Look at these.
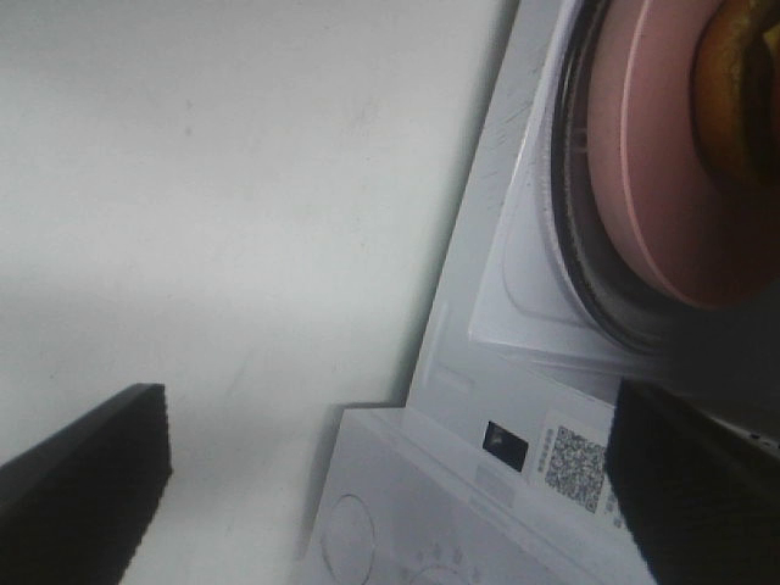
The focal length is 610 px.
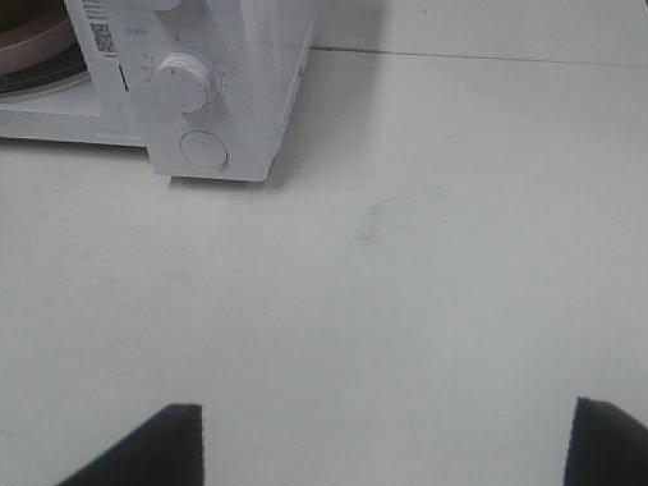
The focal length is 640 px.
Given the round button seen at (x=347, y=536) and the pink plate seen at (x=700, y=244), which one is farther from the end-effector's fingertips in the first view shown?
The pink plate.
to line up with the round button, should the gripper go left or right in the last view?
Left.
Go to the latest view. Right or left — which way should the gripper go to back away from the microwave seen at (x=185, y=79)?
Right.
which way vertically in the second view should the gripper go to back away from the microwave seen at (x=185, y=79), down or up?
Down.
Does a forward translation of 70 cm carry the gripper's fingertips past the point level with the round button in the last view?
Yep.
